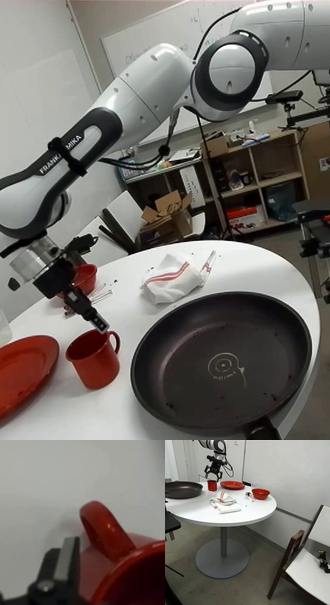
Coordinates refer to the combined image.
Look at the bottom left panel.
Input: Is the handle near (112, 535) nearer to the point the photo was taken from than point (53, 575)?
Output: No.
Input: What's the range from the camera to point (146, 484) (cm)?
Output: Point (146, 484) is at a depth of 24.4 centimetres.
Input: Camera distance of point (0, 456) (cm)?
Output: The distance from the camera to point (0, 456) is 22.6 centimetres.
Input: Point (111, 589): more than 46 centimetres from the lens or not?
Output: No.
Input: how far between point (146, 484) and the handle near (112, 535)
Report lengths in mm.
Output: In the real scene, point (146, 484) and the handle near (112, 535) are separated by 84 millimetres, point to point.
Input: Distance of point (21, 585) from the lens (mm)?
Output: In camera coordinates, point (21, 585) has a depth of 234 millimetres.
